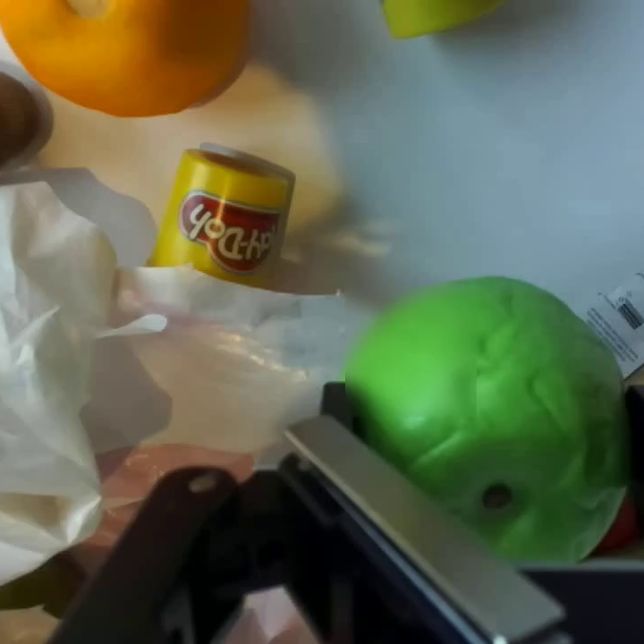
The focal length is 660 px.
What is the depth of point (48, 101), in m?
0.252
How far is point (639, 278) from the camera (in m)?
0.254
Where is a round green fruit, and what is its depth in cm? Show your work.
Pixel: (485, 378)
Edge pixels: (390, 310), (620, 504)
Size in pixels = sqrt((620 - 390)^2 + (504 - 310)^2) = 301 px
Actual size ≈ 6.8 cm
Depth = focal length * actual size / size in pixels = 660 * 6.8 / 301 = 14.9 cm
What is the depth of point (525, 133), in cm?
23.8
